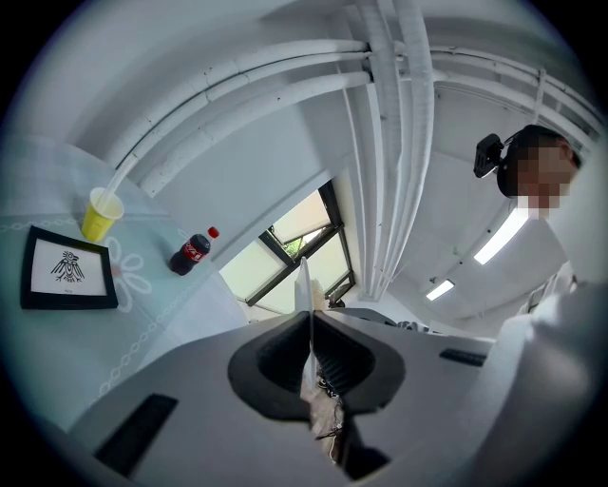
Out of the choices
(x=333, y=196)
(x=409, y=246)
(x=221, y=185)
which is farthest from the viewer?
(x=409, y=246)

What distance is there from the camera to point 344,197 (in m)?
1.49

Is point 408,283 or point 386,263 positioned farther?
point 408,283

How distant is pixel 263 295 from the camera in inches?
69.67

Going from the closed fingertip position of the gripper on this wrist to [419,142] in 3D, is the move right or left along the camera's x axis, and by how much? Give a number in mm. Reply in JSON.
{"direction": "right", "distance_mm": 686}

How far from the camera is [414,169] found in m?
0.80

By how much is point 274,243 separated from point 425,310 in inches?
185.54

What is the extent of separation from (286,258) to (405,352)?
5.592 feet

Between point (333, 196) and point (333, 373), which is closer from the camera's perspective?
point (333, 373)

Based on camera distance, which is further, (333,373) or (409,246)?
(409,246)

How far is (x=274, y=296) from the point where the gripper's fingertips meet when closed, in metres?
2.12

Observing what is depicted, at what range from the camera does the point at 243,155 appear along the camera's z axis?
2.110ft

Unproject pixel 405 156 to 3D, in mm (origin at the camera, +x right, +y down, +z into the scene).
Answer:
(725, -633, 836)

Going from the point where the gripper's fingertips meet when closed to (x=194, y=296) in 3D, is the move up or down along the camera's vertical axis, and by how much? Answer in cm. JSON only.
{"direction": "down", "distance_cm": 8.7}

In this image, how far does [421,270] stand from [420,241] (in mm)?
1040

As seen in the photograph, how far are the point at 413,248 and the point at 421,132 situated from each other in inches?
117.80

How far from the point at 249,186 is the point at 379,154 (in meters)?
1.02

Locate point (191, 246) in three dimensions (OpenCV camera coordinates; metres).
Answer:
(-0.279, 0.009, 0.297)

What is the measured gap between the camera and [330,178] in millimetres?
1047

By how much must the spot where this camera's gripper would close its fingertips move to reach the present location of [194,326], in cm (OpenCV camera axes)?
(-25.4, 13.1, 13.4)

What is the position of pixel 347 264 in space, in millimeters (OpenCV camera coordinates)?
(880, 466, 2980)

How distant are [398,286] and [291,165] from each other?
15.240ft

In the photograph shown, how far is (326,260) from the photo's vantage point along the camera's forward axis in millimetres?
2375

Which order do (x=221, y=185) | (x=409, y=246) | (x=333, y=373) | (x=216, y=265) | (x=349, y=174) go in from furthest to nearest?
(x=409, y=246) → (x=349, y=174) → (x=216, y=265) → (x=221, y=185) → (x=333, y=373)

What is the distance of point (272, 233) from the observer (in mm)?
1669

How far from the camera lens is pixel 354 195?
135.0cm

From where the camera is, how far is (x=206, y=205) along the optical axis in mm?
670
